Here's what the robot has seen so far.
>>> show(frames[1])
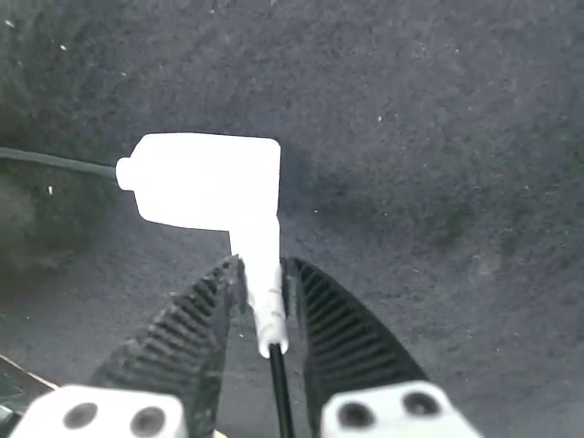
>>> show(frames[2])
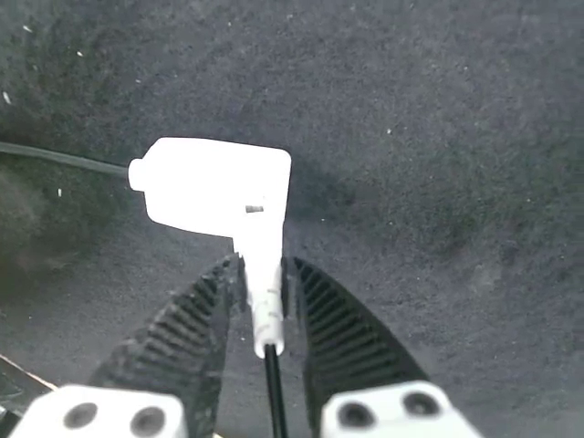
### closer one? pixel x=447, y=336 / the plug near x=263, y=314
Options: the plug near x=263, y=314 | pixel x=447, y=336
the plug near x=263, y=314

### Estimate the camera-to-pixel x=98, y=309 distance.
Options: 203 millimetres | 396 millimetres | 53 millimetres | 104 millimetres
203 millimetres

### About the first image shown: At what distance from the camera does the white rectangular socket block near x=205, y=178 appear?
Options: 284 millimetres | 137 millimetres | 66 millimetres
137 millimetres

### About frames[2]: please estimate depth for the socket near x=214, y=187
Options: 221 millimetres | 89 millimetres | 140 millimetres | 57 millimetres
140 millimetres

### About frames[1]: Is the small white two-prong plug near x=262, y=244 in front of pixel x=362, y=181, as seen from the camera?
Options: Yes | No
Yes

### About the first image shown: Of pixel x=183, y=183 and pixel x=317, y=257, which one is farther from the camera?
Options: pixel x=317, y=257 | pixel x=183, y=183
pixel x=317, y=257

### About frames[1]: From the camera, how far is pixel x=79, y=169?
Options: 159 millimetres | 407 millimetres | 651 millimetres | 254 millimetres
159 millimetres

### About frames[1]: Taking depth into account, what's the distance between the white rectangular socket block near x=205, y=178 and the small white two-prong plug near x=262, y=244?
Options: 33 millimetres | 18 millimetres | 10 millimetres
33 millimetres

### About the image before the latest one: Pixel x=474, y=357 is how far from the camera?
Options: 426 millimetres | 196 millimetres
196 millimetres

